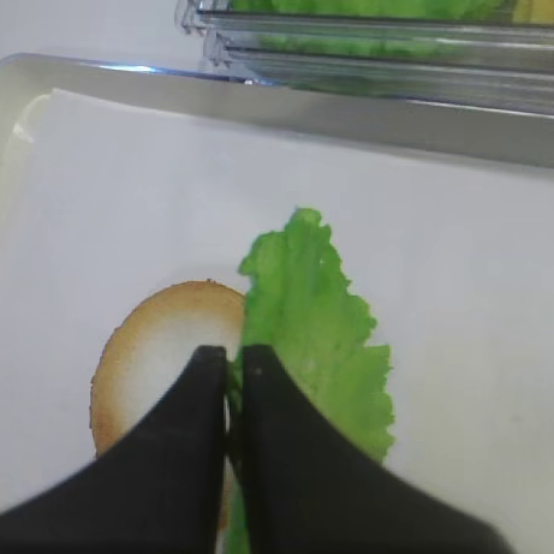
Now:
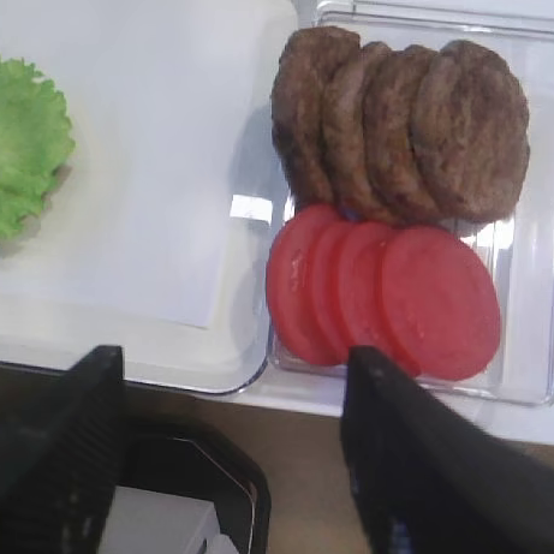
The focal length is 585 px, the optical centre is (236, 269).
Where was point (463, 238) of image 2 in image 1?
out of view
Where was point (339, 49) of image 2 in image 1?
out of view
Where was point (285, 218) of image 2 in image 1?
out of view
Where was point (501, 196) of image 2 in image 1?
out of view
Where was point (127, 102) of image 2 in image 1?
[423, 363]
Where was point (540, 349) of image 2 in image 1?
out of view
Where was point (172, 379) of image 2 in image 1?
out of view
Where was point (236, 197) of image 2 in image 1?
out of view
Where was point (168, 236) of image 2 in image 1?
out of view
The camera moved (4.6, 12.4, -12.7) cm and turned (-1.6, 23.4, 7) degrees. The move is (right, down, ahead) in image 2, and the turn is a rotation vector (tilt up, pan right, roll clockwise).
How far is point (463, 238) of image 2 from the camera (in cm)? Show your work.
Same point in image 1: out of view, so can't triangulate
Depth by eye ≈ 32.5 cm
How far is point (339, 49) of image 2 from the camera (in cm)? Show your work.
Same point in image 1: out of view, so can't triangulate
Depth by eye ≈ 28.3 cm
